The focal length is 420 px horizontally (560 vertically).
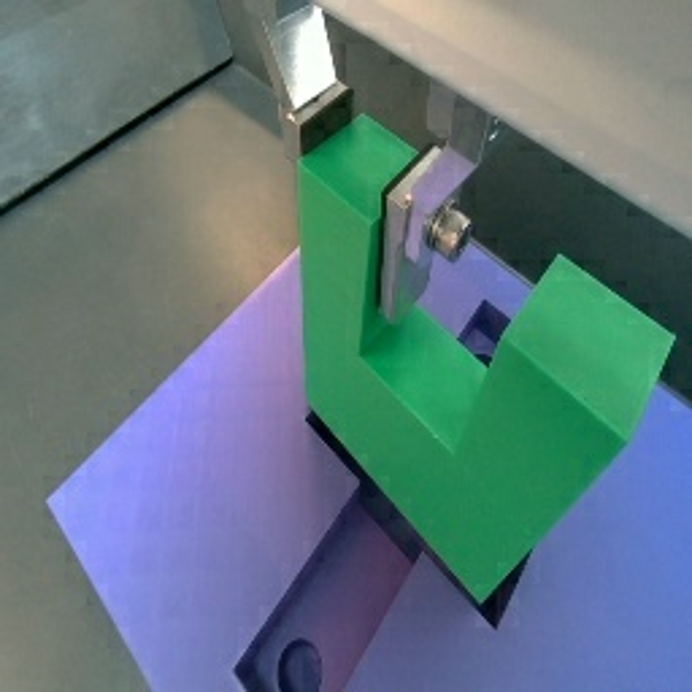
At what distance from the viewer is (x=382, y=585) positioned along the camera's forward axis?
18.9 cm

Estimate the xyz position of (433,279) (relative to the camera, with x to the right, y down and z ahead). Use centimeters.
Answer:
(5.5, -2.8, 24.2)

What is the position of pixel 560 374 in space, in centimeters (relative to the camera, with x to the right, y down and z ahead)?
(5.0, 0.5, 9.4)

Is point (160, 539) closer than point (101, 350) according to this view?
Yes

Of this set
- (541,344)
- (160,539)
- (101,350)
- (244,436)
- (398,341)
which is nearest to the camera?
(541,344)

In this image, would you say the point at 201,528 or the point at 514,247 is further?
the point at 514,247

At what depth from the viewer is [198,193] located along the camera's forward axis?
0.348m

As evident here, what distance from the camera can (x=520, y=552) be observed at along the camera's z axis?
0.131 meters

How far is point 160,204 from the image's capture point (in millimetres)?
342

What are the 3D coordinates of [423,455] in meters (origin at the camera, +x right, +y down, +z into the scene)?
(0.029, 0.029, 0.146)

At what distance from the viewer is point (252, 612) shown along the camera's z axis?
165 millimetres

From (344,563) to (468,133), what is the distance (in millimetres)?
148

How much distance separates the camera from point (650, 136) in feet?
0.191

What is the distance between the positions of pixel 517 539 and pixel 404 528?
0.267ft

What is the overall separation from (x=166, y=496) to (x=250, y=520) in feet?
0.125

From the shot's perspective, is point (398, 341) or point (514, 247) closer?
point (398, 341)

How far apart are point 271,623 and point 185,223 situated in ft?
0.801

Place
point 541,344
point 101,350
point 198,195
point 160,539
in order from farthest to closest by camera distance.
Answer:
point 198,195
point 101,350
point 160,539
point 541,344

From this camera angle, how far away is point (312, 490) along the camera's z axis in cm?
18.7

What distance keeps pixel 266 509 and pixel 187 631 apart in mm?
45

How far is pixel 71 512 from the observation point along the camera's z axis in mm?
179

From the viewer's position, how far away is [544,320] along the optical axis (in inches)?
3.99

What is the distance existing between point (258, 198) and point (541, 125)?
30.2cm
